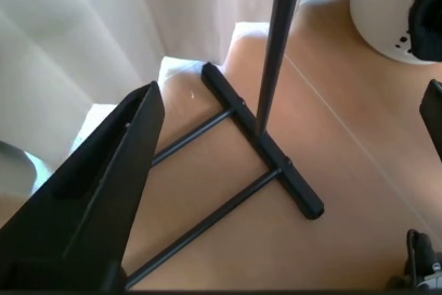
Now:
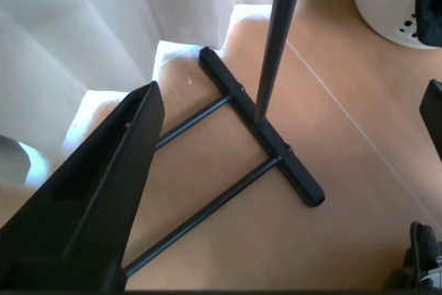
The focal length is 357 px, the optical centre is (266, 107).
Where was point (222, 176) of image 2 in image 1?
[223, 188]
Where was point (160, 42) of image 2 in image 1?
[164, 58]
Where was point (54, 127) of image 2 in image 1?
[60, 138]
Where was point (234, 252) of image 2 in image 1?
[234, 263]
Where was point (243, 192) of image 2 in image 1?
[243, 204]
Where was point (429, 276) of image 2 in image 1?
[425, 281]
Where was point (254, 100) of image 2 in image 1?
[254, 113]
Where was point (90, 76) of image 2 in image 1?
[96, 89]
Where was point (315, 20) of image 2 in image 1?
[315, 38]
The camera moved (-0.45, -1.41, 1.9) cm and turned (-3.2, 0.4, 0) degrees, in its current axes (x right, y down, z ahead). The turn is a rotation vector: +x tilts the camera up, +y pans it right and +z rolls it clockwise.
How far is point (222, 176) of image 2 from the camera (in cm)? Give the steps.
In image 1: (223, 188)
Lens distortion: small
Without the rotation = (223, 188) rotated by (3.2, -0.4, 0) degrees = (221, 167)
Shift in y = 167 − 176 = -9 px, too small to triangulate
Depth by eye ≈ 71.1 cm
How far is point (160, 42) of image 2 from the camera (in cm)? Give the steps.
In image 1: (164, 58)
Lens distortion: small
Without the rotation = (164, 58) rotated by (3.2, -0.4, 0) degrees = (160, 37)
Shift in y = 37 − 42 = -5 px, too small to triangulate
Depth by eye ≈ 77.0 cm
